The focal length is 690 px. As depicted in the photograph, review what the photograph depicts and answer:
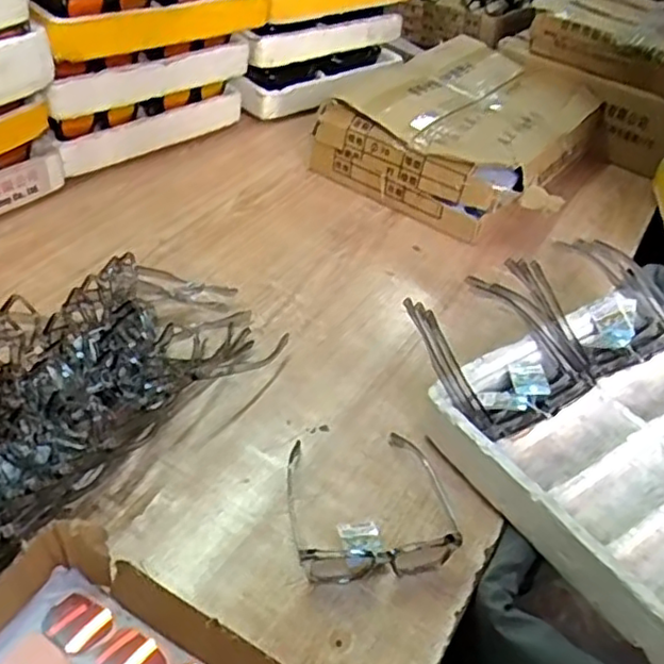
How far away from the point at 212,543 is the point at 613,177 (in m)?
0.98

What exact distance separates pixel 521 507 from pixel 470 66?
80.4 cm

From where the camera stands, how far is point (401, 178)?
102.0cm

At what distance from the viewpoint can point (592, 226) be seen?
41.96 inches

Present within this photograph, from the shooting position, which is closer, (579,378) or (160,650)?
(160,650)

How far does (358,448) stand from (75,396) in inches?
11.05

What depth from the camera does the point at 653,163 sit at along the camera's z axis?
1.17 meters

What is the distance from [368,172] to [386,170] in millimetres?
33

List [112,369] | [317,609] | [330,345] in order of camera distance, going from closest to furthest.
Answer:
[317,609] → [112,369] → [330,345]

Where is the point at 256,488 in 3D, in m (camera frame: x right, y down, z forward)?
(-0.072, 0.151, 0.659)

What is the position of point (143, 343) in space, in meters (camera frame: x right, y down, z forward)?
(-0.189, 0.011, 0.687)

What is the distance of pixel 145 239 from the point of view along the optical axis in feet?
3.08

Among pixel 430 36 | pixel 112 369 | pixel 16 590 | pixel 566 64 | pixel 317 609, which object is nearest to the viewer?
pixel 16 590

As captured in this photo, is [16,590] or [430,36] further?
[430,36]

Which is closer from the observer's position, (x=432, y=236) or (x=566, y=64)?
(x=432, y=236)

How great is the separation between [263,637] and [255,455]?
184 millimetres

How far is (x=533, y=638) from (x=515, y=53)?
1.02m

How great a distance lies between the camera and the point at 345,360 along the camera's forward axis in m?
0.81

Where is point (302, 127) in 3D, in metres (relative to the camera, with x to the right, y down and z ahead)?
(-0.052, -0.366, 1.224)

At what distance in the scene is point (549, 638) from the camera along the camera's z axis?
0.57 meters

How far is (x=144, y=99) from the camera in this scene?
1042 millimetres

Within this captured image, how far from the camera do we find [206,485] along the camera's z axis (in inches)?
25.87

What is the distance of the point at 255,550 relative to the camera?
2.004 ft
